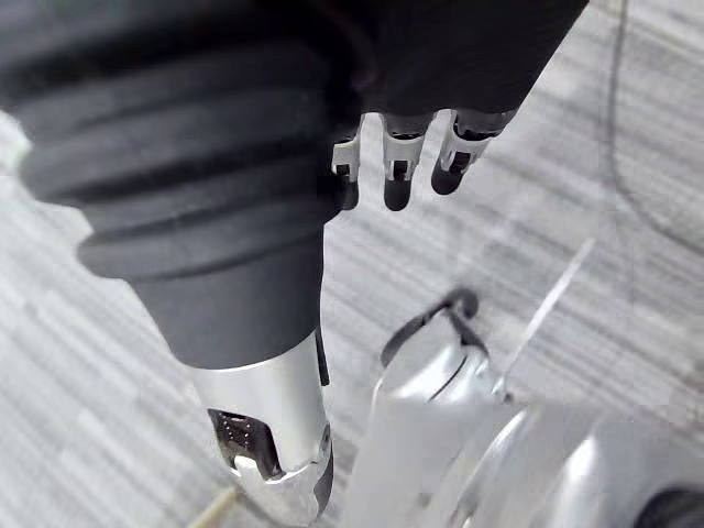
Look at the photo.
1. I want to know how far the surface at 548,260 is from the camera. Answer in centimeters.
53.7 centimeters
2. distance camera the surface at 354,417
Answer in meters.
0.611 meters
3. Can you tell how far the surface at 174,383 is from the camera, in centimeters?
72.0 centimeters
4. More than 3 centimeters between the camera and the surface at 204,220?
yes
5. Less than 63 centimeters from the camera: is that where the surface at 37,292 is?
no
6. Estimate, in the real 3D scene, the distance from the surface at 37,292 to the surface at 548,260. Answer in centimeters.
114.4 centimeters
